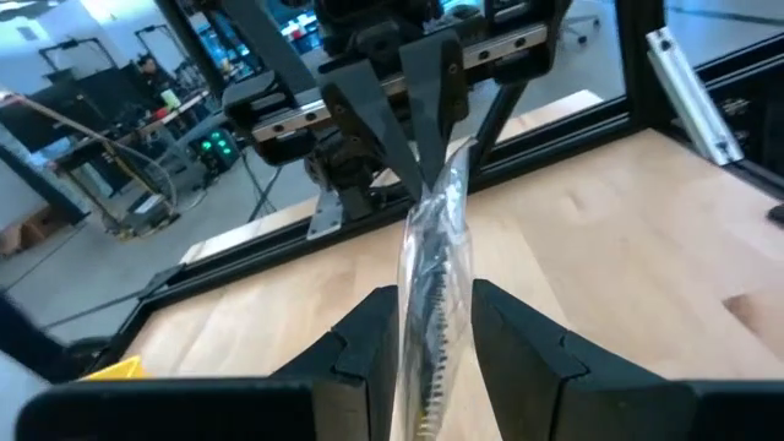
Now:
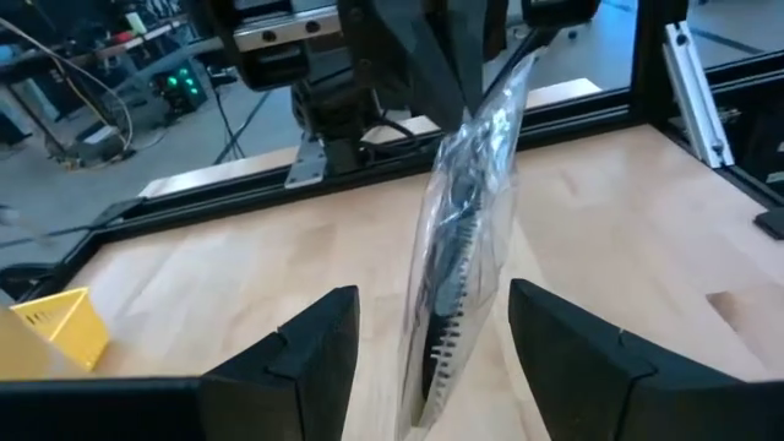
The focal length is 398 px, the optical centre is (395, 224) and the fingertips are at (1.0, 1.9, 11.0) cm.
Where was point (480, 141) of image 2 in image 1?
[439, 209]
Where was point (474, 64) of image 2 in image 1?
[432, 141]
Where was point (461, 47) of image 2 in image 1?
[419, 129]
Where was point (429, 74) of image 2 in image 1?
[393, 156]
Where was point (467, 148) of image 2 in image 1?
[429, 216]
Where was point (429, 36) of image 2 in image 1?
[394, 122]
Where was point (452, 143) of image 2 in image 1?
[417, 212]
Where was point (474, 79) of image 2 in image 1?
[432, 154]
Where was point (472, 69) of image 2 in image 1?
[429, 146]
